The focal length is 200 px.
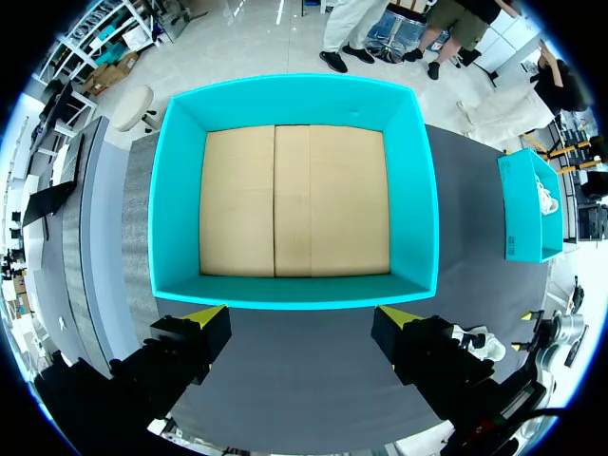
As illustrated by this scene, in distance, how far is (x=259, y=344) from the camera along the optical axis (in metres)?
0.348

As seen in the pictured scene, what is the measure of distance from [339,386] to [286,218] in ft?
1.261

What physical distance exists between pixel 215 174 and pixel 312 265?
0.247m

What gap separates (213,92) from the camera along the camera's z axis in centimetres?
22.7

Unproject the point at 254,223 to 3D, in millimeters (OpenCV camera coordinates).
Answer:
(-85, -16, 345)

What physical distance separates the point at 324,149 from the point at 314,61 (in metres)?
1.218

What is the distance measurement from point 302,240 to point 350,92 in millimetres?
258

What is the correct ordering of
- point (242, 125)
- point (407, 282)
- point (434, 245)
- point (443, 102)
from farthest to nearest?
point (443, 102) → point (242, 125) → point (407, 282) → point (434, 245)

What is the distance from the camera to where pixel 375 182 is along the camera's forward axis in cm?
34.9

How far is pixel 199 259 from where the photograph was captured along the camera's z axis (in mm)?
341

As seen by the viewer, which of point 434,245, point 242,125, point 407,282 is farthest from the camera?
point 242,125

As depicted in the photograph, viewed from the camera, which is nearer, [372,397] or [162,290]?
[162,290]

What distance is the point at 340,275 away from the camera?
34.7 cm

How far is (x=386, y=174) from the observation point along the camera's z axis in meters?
0.350

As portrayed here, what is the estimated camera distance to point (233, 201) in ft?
1.129

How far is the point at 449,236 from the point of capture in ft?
1.153

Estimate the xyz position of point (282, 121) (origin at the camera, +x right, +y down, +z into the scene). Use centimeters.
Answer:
(-3.7, -20.8, 33.3)

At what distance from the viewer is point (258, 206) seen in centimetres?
34.5

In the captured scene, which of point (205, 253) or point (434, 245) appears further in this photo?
point (205, 253)

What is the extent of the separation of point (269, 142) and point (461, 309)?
0.573m

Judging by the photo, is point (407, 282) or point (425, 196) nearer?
point (425, 196)

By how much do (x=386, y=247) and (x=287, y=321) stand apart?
0.229 meters

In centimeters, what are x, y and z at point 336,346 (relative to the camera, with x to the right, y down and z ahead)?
(6.8, 22.4, 34.9)
